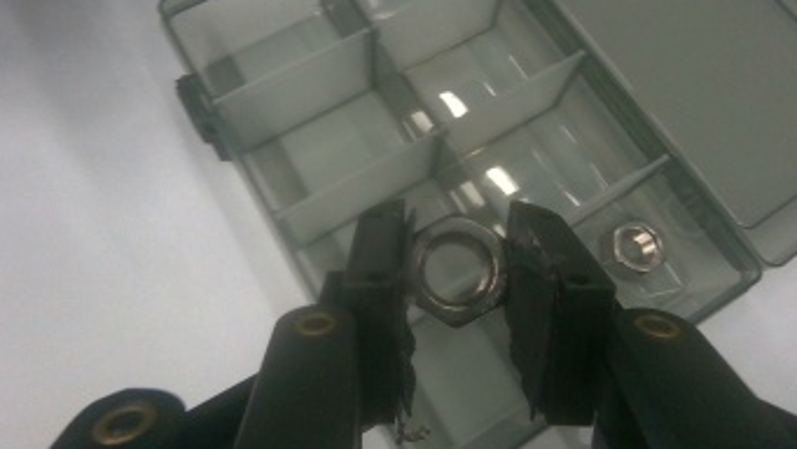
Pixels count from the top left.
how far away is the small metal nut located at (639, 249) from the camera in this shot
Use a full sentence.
The small metal nut located at (639, 249) lies at roughly 0.20m from the camera.
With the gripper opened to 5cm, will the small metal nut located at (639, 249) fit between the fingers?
Yep
